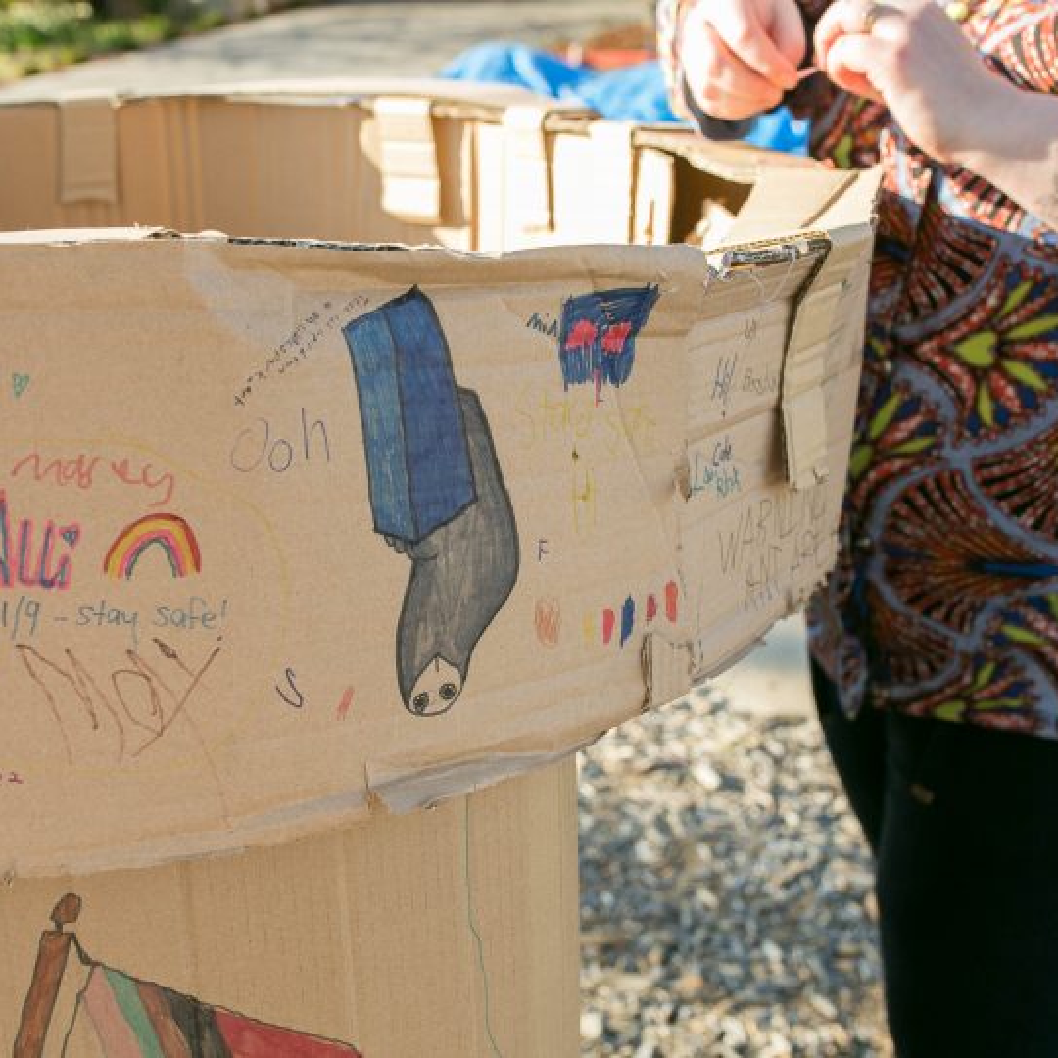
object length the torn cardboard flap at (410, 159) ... 12cm.
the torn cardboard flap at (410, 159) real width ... 5cm.
